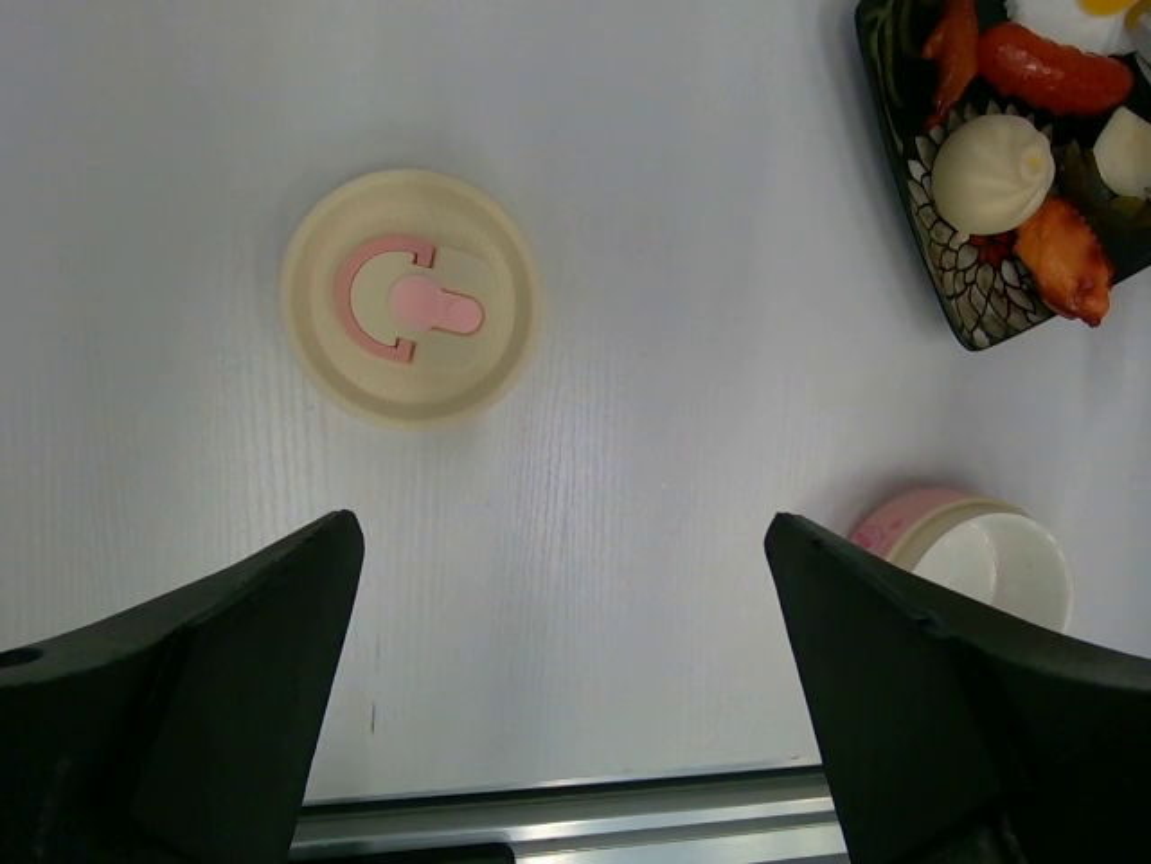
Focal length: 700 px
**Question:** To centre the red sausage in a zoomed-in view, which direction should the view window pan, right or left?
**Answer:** right

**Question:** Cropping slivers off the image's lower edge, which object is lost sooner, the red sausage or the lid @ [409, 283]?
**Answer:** the lid

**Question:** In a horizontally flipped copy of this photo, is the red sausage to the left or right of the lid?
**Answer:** left

